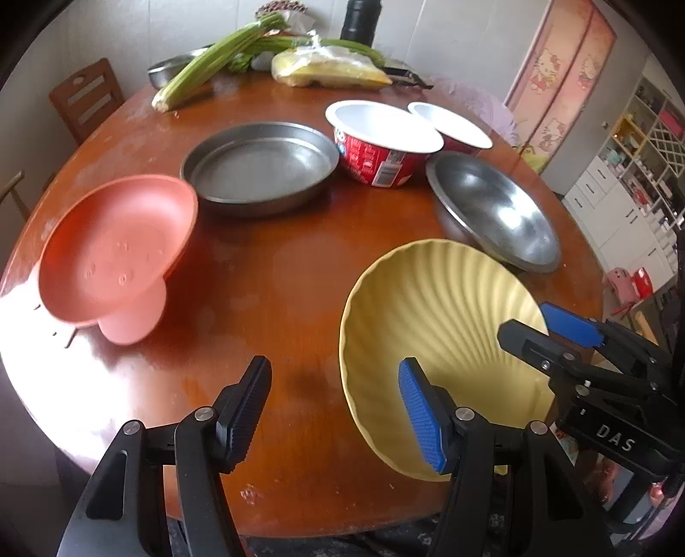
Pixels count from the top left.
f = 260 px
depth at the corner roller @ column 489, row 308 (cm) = No corner roller in view
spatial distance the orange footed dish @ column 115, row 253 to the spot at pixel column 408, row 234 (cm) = 23.2
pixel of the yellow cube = No yellow cube in this image
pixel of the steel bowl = column 492, row 210
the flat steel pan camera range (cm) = 21.8
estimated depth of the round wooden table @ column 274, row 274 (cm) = 16.5
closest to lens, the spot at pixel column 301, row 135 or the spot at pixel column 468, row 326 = spot at pixel column 468, row 326
